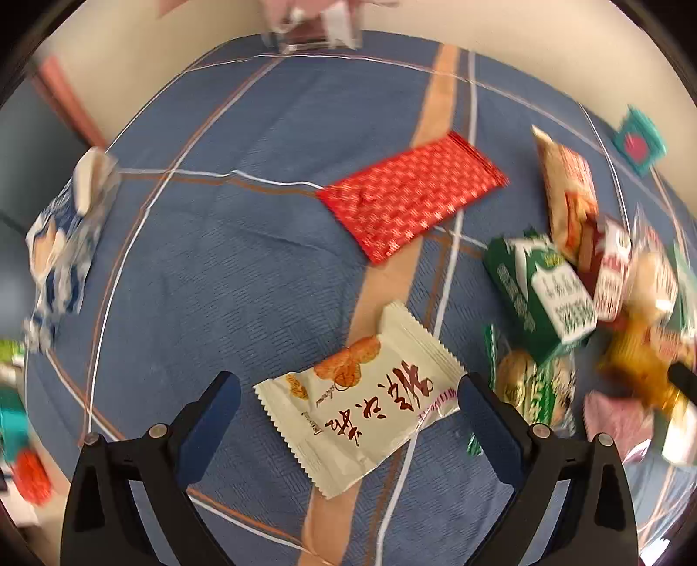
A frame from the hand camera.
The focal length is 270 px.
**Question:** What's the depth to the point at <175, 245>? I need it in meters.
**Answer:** 0.15

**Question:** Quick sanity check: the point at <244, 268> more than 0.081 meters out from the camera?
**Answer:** Yes

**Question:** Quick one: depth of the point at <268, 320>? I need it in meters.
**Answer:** 0.14

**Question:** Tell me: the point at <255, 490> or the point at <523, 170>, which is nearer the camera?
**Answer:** point at <255, 490>

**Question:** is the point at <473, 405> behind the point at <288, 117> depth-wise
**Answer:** No

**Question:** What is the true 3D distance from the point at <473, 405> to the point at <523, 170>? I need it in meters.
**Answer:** 0.18

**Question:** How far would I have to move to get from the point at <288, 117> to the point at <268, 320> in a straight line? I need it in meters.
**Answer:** 0.17

